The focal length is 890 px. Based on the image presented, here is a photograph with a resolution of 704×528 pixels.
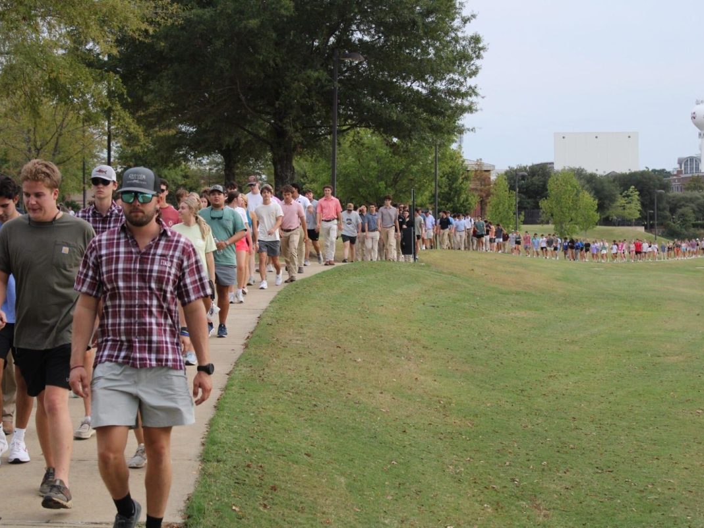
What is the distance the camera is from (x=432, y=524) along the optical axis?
7277 millimetres

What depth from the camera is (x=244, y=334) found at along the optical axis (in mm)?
12548

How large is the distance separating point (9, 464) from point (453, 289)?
54.5 feet

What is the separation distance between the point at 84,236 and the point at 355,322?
31.1ft

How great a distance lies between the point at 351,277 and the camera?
782 inches

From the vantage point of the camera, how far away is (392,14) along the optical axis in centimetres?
2611

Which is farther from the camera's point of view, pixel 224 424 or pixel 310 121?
pixel 310 121

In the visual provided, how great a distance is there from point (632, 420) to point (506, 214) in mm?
69073

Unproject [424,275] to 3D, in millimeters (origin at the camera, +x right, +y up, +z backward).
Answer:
(1919, -313, -23389)

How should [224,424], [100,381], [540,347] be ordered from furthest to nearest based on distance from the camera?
1. [540,347]
2. [224,424]
3. [100,381]

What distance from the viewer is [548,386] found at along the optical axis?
13.5 meters

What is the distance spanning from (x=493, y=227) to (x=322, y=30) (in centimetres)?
2484

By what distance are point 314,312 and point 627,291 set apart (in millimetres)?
16272

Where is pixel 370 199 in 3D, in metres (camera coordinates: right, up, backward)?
(1.16, 4.14, -56.94)

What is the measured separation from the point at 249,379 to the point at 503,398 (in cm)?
424

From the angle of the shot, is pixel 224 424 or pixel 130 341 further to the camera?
pixel 224 424

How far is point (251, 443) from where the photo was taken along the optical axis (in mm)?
7579

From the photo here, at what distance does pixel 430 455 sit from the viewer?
9.15m

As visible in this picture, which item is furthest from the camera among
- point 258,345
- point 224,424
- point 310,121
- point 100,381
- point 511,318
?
point 310,121

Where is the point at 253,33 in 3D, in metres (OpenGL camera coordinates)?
(-2.80, 6.53, -25.19)

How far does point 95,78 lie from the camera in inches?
791

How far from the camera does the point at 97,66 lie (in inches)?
1048
